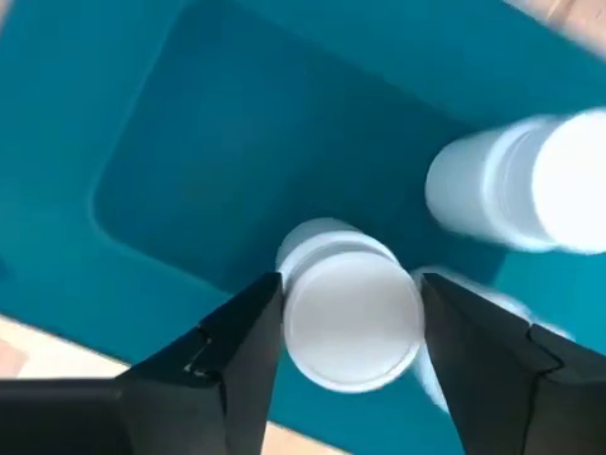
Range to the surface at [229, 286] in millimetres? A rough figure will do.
170
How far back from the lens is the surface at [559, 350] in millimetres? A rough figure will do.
65
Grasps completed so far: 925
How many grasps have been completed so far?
925 grasps have been completed so far.
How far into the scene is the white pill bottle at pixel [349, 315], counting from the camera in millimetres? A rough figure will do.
103
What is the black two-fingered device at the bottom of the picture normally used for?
It is normally used for gripping and picking up objects.
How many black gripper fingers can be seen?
There are two black gripper fingers.
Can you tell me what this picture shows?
A black gripper is positioned around a white, round-topped bottle, with more white items nearby, in or on a teal container over a light wooden surface.
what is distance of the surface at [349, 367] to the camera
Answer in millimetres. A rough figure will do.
104
